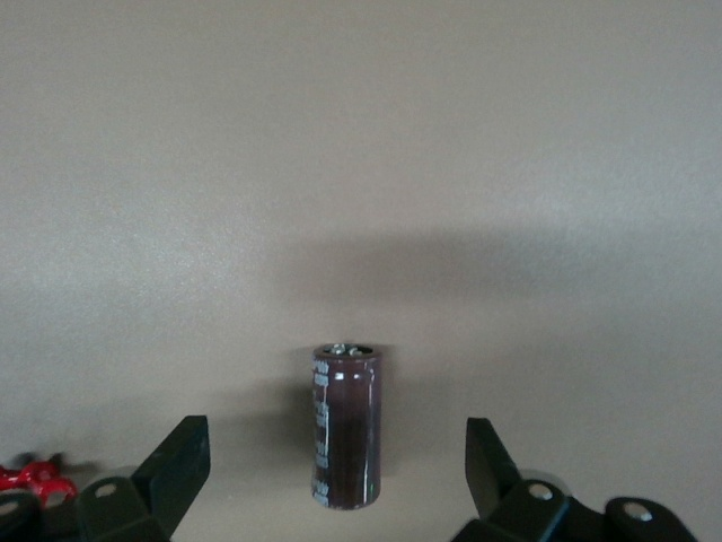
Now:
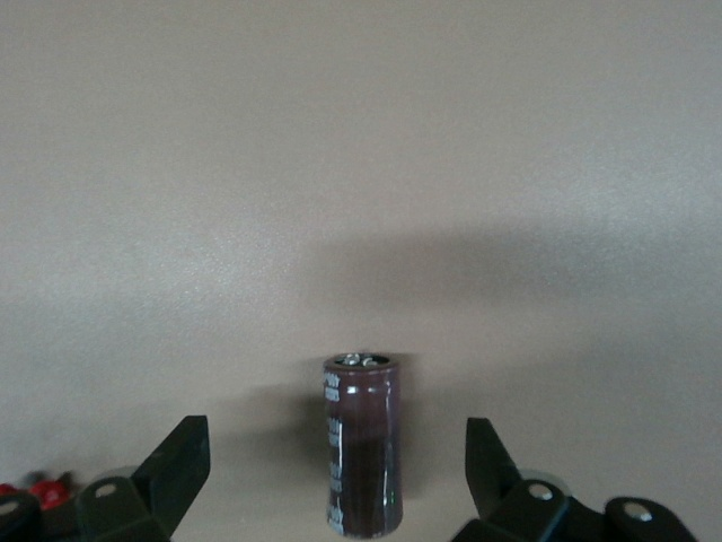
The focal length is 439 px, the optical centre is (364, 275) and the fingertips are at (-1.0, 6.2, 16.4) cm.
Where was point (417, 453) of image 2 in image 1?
[393, 435]
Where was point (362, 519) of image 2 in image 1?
[345, 493]
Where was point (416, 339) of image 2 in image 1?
[397, 331]
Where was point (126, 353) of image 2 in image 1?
[121, 340]
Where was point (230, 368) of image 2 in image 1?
[222, 355]
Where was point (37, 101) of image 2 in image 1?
[37, 92]
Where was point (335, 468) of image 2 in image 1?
[322, 446]
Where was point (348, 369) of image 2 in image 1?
[336, 358]
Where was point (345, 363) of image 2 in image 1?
[333, 352]
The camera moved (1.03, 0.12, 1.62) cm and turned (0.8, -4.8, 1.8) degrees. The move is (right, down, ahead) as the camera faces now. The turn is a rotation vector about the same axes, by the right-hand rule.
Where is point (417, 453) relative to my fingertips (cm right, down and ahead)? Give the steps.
Match in image 1: (393, 435)
Lens distortion: small
With the camera's turn undone = (393, 435) rotated by (-0.8, 4.8, -1.8) degrees = (436, 442)
Shift in x = 436 - 417 = 19 px
Pixels from centre = 436 - 364 = 72 px
Depth = (focal length * move right - pixels from centre * move ahead) / shift = (439 * 1.03 - 72 * 1.62) / 19 = (452.17 - 116.64) / 19 = 335.53 / 19 = 17.7 cm
Right of the camera = (x - centre x) * depth / focal length = (417 - 364) * 17.7 / 439 = 2.1 cm
Down from the camera = (y - centre y) * depth / focal length = (453 - 275) * 17.7 / 439 = 7.2 cm
Offset = (right, down, depth) - fingertips = (2.1, 7.2, 17.7) - (-1.0, 6.2, 16.4) = (3.1, 1.0, 1.3) cm
If I closed now, would that point be between the fingertips? maybe
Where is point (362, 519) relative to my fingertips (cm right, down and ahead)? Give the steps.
Match in image 1: (345, 493)
Lens distortion: small
With the camera's turn undone = (345, 493) rotated by (-0.8, 4.8, -1.8) degrees = (389, 501)
Shift in x = 389 - 362 = 27 px
Pixels from centre = 389 - 364 = 25 px
Depth = (focal length * move right - pixels from centre * move ahead) / shift = (439 * 1.03 - 25 * 1.62) / 27 = (452.17 - 40.5) / 27 = 411.67 / 27 = 15.2 cm
Right of the camera = (x - centre x) * depth / focal length = (362 - 364) * 15.2 / 439 = -0.1 cm
Down from the camera = (y - centre y) * depth / focal length = (519 - 275) * 15.2 / 439 = 8.4 cm
Offset = (right, down, depth) - fingertips = (-0.1, 8.4, 15.2) - (-1.0, 6.2, 16.4) = (0.9, 2.2, -1.2) cm
If I closed now, would that point be between the fingertips? no
